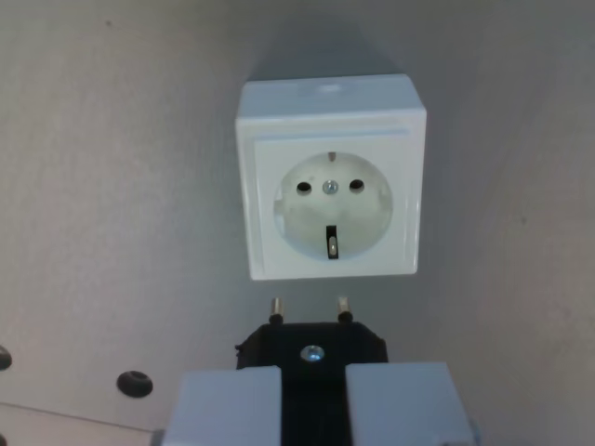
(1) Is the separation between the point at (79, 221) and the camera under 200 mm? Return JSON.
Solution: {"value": false}
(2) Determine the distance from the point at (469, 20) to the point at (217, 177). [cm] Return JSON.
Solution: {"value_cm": 11.5}
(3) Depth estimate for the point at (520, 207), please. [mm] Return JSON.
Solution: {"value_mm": 242}
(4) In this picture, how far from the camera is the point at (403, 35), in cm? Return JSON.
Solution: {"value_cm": 21.0}
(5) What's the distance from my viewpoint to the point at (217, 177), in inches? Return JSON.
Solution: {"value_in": 9.3}
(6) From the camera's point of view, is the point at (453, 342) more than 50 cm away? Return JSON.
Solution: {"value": false}
